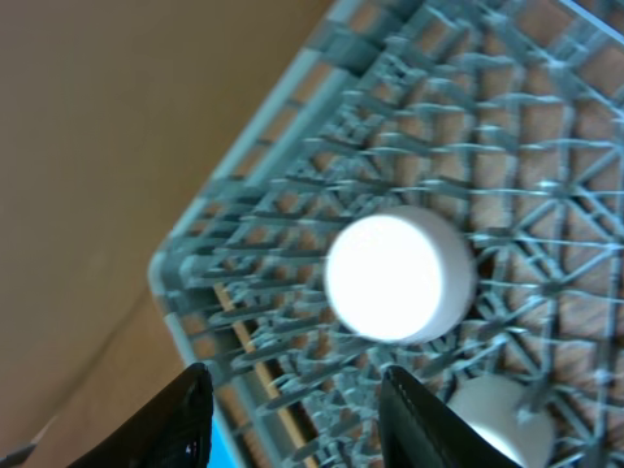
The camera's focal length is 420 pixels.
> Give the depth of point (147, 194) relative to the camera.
Somewhere near 50.4 centimetres.
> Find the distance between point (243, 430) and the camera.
About 44.0 centimetres.
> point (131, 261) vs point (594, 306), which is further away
Point (131, 261) is deeper.
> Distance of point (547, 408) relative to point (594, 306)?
Estimated: 8.7 centimetres.
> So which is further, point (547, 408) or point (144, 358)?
Point (144, 358) is further away.
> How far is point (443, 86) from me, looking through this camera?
It's about 37.3 centimetres away.
